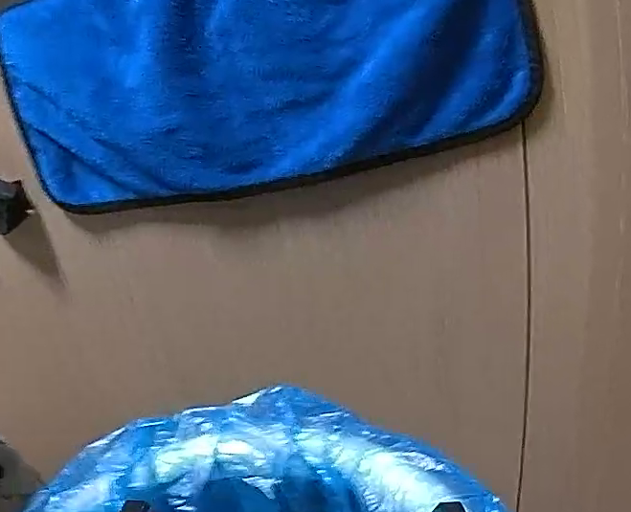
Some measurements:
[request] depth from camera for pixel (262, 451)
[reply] 10.7 inches
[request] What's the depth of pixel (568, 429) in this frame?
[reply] 17.4 inches
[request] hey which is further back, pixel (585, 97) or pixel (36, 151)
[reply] Pixel (36, 151)
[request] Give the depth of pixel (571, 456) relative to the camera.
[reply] 17.7 inches
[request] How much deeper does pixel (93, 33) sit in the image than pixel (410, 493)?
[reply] 4.4 inches
